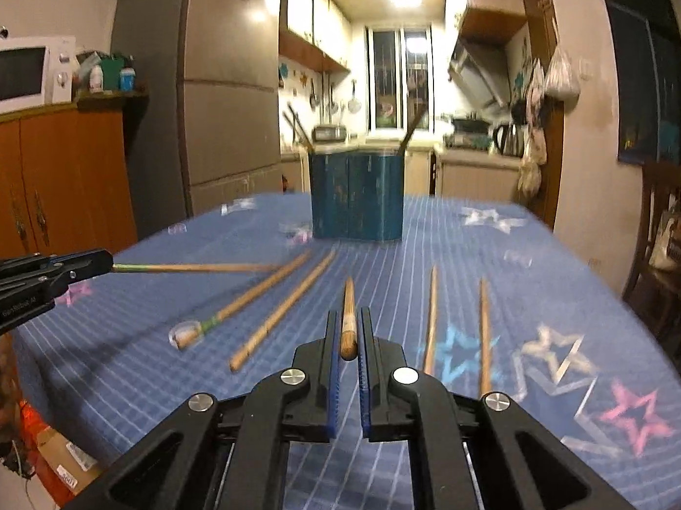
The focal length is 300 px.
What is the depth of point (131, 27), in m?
0.76
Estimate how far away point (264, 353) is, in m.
0.23
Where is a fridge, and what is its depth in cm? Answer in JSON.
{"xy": [221, 68], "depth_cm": 86.9}
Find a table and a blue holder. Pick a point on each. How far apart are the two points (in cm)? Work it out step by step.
Table: pixel (450, 467), depth ≈ 4.3 cm
Blue holder: pixel (358, 197), depth ≈ 43.6 cm
Difference in the image plane ≈ 10.5 cm
Depth difference = 43.6 - 4.3 = 39.3 cm
Total distance = sqrt(difference in the image plane^2 + depth difference^2) = sqrt(10.5^2 + 39.3^2) = 40.7 cm
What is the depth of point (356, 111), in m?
3.35
